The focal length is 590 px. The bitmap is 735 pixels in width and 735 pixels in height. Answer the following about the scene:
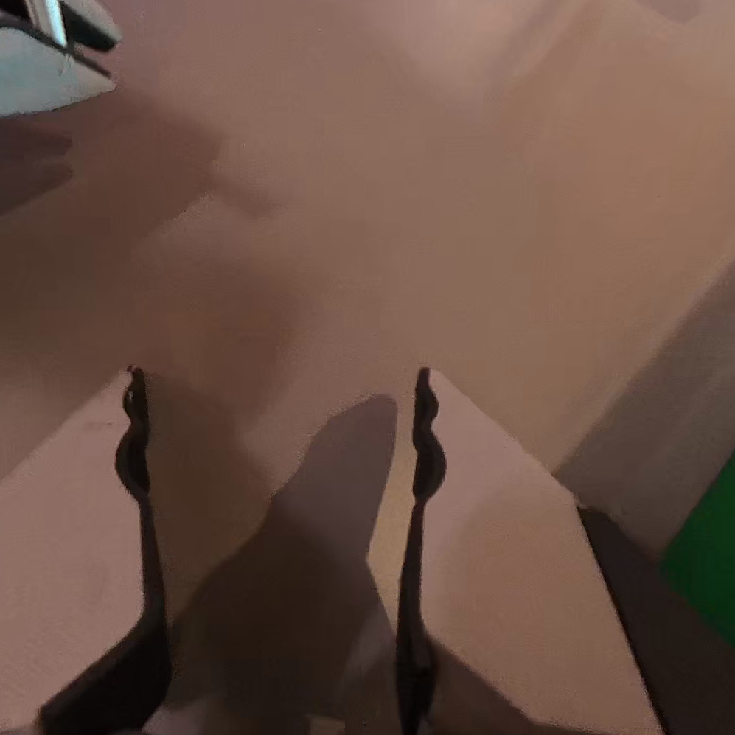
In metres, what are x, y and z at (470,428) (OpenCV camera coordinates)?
(0.017, 0.012, 0.113)

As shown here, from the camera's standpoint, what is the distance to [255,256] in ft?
0.560

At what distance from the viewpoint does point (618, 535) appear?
91mm

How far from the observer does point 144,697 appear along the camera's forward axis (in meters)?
0.066

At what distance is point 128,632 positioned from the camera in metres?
0.064

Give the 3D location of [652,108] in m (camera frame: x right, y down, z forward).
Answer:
(0.098, -0.090, 0.243)

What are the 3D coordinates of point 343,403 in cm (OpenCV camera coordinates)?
(-0.9, 1.1, 16.2)

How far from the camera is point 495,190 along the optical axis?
0.677ft

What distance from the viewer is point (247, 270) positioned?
0.551ft

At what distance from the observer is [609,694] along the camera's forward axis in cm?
6.6

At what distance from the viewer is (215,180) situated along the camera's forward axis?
0.176 m

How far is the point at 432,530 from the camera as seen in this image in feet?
0.285
